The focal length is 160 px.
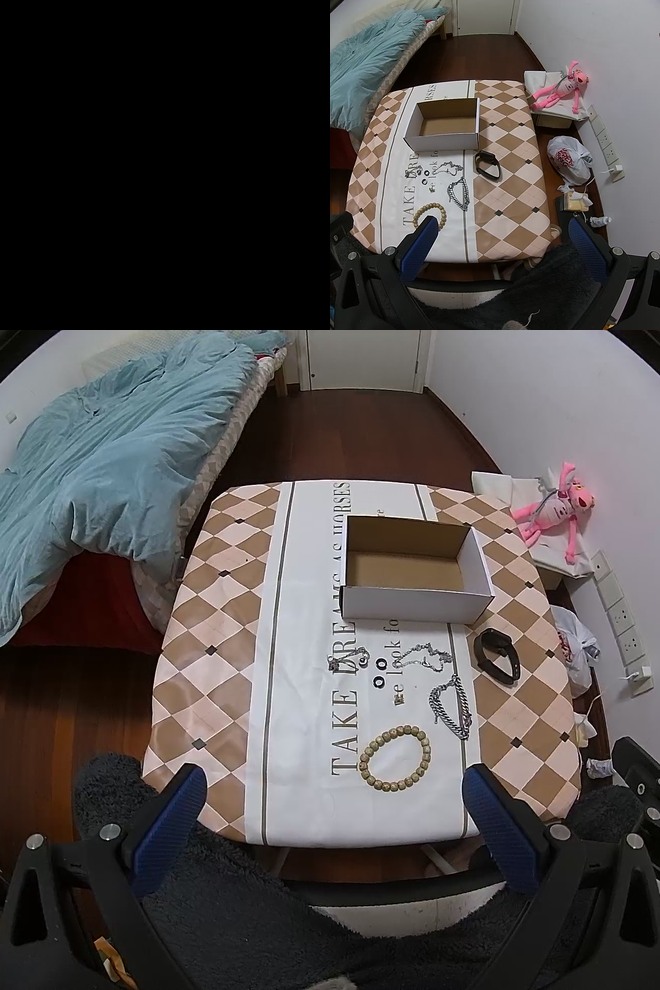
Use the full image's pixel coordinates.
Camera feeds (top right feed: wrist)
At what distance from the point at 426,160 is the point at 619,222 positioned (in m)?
0.865

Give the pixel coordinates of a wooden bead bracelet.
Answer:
(428, 214)

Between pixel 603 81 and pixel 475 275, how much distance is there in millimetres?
1156

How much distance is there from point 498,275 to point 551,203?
18.20 inches

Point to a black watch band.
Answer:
[488, 165]

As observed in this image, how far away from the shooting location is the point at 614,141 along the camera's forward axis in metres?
0.591

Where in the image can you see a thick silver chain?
[458, 192]

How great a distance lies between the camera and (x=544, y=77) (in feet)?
3.054

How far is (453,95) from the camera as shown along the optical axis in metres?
0.482

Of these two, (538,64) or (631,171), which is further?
(538,64)

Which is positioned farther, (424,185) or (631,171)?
(631,171)

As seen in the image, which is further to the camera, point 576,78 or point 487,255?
point 576,78

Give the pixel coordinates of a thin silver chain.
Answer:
[448, 167]

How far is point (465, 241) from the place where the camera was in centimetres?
30.2

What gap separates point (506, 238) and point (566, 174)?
0.604 m

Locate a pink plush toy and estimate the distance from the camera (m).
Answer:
(560, 91), 0.826 m

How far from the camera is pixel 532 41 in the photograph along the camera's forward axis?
1.339m

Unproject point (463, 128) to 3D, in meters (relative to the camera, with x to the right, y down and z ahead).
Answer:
(-0.086, -0.102, 0.421)

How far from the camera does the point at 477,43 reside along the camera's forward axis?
157.9 centimetres

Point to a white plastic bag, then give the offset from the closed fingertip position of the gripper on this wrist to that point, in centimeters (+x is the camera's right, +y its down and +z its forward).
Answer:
(570, 162), offset (35.7, -5.8, 57.4)

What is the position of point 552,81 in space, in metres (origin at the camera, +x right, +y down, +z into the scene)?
(0.390, -0.585, 0.918)

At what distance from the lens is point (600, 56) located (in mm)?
534

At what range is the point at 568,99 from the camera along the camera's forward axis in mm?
850
